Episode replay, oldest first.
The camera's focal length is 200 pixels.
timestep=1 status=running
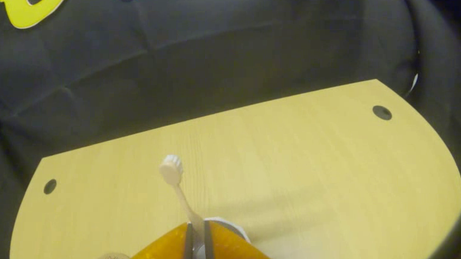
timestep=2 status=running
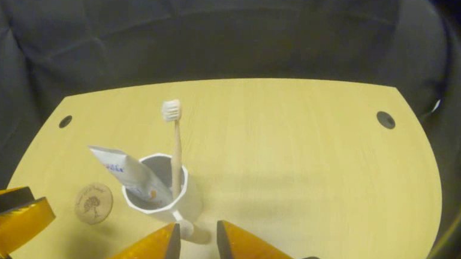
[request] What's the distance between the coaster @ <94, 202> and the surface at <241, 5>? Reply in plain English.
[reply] That's roughly 20.7 inches.
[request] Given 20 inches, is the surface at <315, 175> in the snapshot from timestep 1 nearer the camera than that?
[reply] Yes.
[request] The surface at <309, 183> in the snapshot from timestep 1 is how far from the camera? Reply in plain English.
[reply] The camera is 10.2 inches from the surface at <309, 183> in the snapshot from timestep 1.
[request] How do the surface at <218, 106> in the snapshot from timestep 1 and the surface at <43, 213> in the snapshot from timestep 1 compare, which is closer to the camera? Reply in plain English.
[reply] The surface at <43, 213> in the snapshot from timestep 1 is nearer.
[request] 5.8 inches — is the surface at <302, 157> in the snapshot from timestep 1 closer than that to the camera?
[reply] No.
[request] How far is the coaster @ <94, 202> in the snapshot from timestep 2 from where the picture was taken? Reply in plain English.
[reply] I'd say 9.2 inches.
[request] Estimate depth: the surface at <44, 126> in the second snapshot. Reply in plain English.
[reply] Estimated at 14.7 inches.
